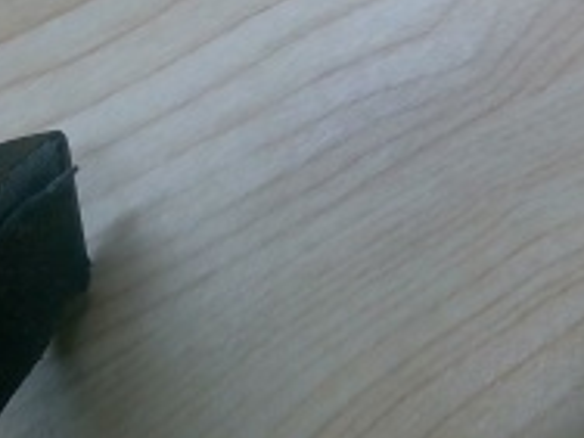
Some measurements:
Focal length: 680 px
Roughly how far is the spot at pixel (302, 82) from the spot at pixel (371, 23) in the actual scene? about 0.016 metres
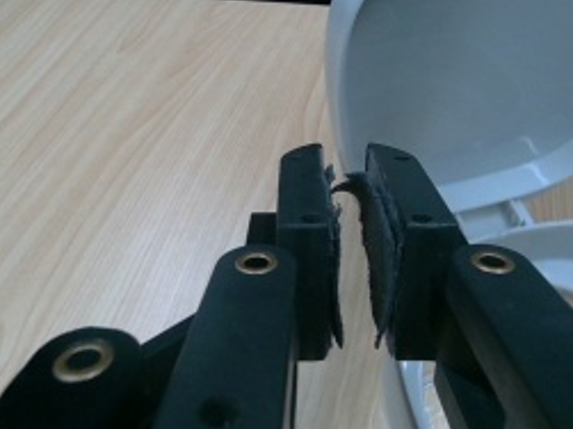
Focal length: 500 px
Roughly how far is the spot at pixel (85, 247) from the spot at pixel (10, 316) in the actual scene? about 0.048 metres
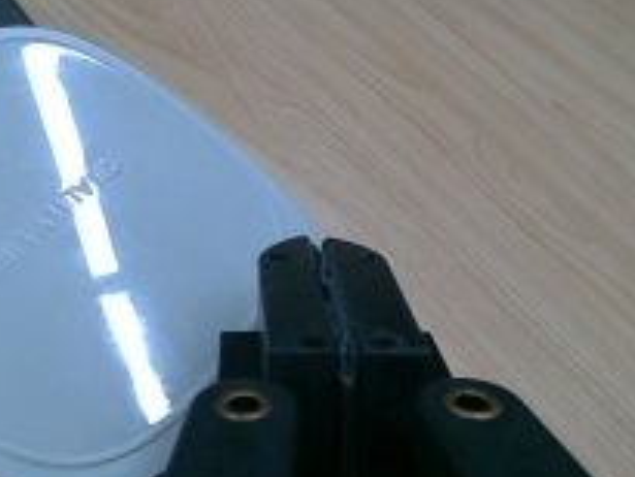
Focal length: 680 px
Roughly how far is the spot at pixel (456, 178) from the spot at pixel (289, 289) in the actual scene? about 0.244 metres
